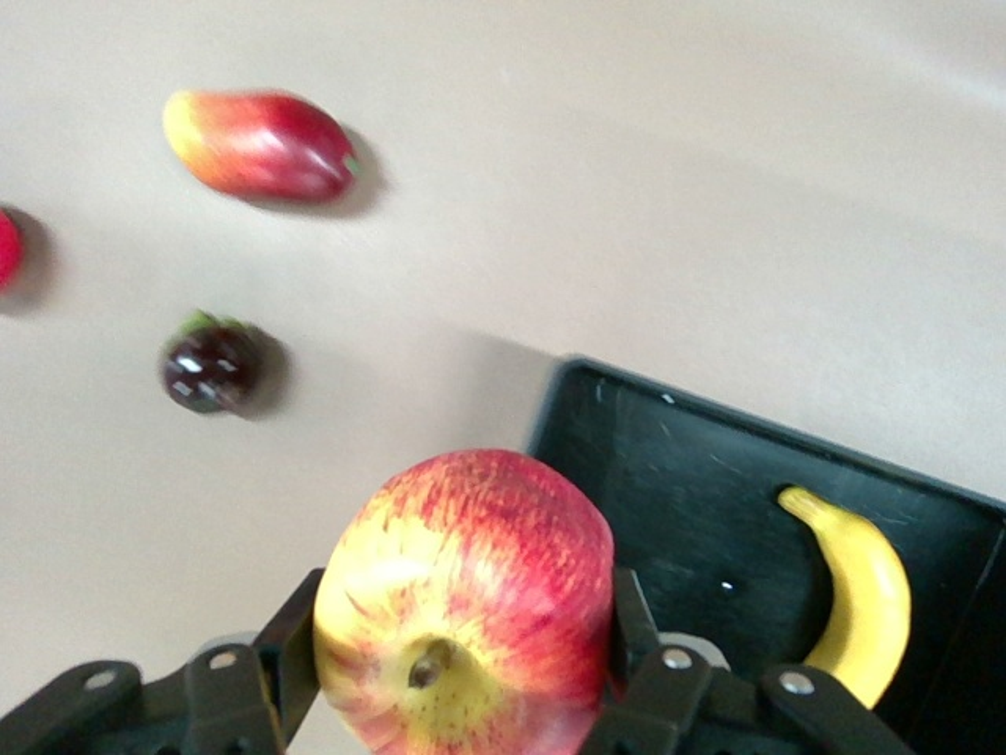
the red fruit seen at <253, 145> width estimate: 0.061 metres.
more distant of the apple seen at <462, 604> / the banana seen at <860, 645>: The banana.
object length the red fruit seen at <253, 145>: 0.111 metres.
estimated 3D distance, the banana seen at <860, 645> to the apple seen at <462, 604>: 0.359 metres.
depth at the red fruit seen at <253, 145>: 0.352 metres.
